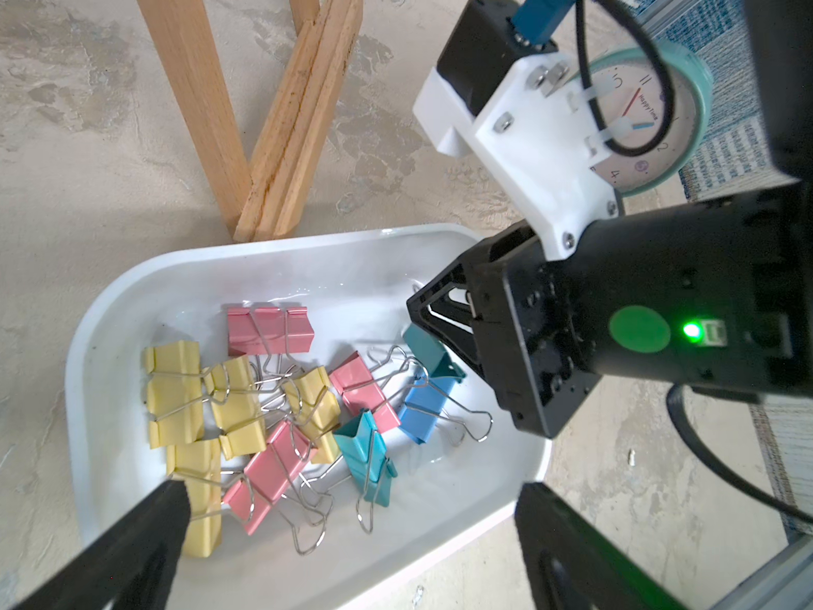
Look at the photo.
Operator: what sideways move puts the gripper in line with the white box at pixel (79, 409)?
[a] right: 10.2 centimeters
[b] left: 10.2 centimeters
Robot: b
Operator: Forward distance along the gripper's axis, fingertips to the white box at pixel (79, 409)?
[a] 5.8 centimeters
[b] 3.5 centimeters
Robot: b
